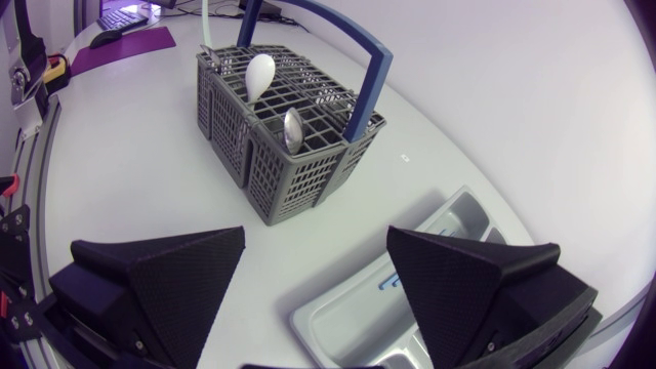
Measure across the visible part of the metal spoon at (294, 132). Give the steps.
Physical span ≈ 3.5 cm
Endpoints: (294, 108), (294, 154)
Span in pixels = 154 - 108 = 46 px
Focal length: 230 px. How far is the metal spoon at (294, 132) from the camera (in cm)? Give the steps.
Depth = focal length · physical span / span in pixels = 230 · 3.5 / 46 = 17.5 cm
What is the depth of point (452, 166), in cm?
49.8
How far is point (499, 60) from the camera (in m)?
0.417
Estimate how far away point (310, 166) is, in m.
0.204
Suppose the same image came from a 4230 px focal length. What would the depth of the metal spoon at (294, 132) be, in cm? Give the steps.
Depth = focal length · physical span / span in pixels = 4230 · 3.5 / 46 = 321.8 cm
